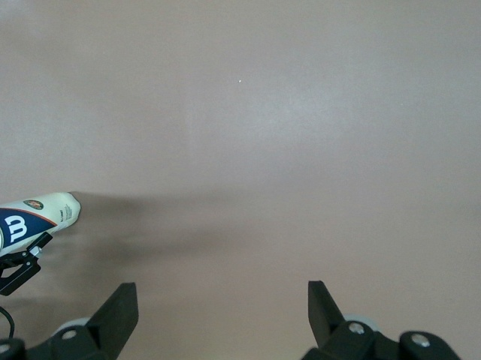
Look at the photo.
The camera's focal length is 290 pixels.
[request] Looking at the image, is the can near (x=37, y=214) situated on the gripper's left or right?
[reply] Left
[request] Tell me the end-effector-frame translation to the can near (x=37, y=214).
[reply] Left by 0.318 meters, down by 0.029 meters, forward by 0.306 meters
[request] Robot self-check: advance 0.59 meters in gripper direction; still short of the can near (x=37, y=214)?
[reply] No
